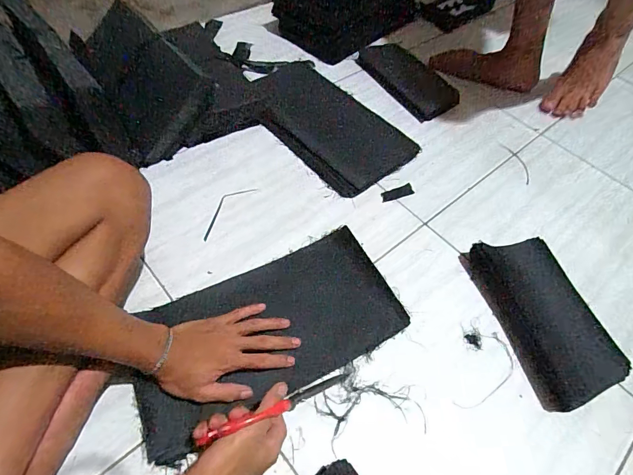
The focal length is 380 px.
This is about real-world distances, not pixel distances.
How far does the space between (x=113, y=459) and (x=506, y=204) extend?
0.683 metres

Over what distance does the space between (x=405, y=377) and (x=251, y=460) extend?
0.758ft

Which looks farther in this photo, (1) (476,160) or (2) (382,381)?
(1) (476,160)

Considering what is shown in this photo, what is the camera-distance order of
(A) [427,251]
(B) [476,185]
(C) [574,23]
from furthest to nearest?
1. (C) [574,23]
2. (B) [476,185]
3. (A) [427,251]

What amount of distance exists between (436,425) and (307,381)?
170mm

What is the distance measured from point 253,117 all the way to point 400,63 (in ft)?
1.221

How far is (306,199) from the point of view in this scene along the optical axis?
669 millimetres

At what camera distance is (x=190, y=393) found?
452mm

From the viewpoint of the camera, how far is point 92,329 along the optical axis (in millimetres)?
375

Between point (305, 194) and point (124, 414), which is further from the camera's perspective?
point (305, 194)

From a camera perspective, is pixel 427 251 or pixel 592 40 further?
pixel 592 40

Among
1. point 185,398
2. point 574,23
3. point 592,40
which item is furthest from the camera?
point 574,23

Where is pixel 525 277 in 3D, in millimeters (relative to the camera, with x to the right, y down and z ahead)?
(312, 59, 557)

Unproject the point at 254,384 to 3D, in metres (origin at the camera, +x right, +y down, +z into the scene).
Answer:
(-0.076, 0.181, 0.477)

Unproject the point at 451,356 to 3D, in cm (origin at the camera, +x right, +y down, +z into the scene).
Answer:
(18.7, 16.4, 52.0)

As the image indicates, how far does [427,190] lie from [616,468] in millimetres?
465

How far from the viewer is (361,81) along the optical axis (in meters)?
0.850

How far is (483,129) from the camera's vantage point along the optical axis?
77.4 centimetres

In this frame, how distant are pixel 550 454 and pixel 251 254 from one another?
47.4cm

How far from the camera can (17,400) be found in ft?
1.256

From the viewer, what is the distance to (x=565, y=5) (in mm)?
1073

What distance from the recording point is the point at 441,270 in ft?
1.957

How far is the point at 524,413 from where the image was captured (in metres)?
0.481
